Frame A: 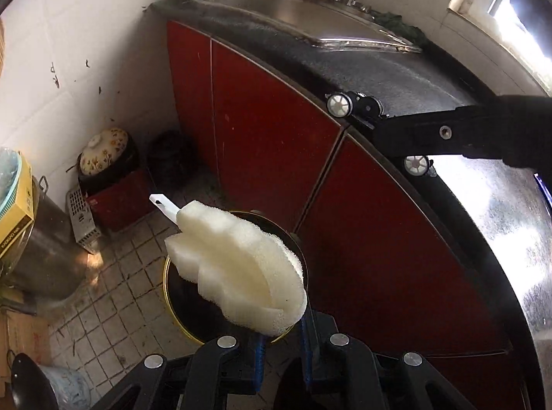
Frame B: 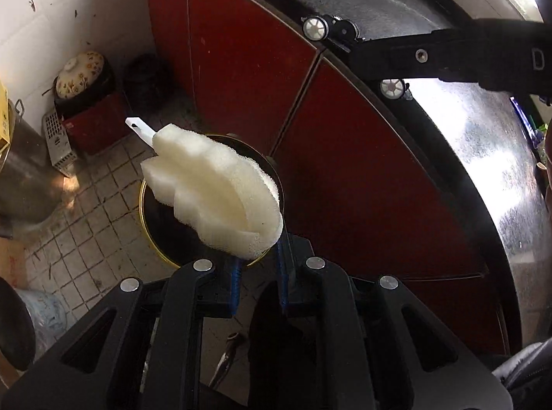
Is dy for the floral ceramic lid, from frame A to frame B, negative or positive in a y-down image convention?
Negative.
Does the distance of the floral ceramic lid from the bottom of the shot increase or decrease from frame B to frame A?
Decrease.
